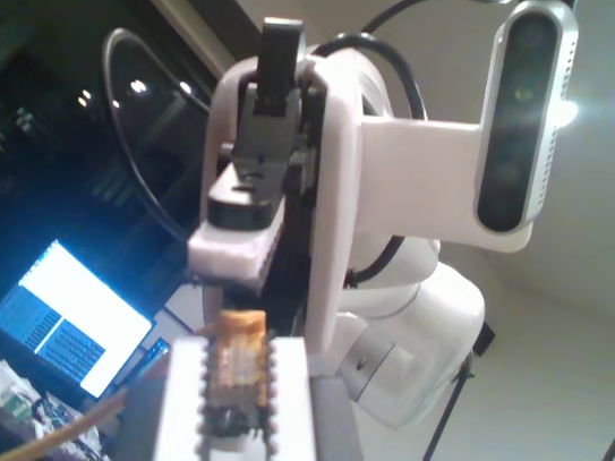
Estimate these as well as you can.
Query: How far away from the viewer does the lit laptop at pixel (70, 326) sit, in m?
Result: About 1.994 metres
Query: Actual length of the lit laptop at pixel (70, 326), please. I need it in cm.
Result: About 39.4 centimetres
